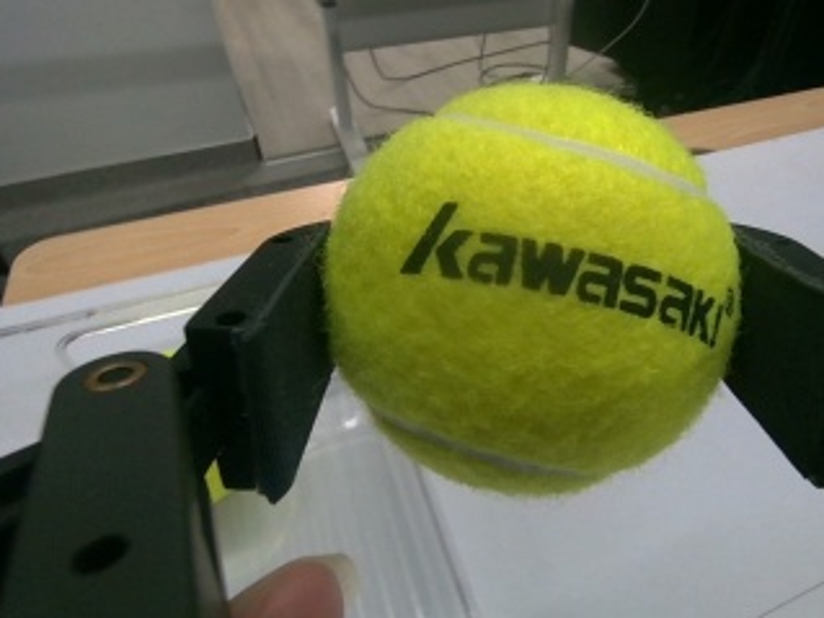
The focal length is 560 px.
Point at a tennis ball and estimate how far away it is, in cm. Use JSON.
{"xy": [530, 259], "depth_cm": 6.1}
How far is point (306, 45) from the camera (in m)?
2.409
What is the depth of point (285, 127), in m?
1.871
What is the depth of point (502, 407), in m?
0.064
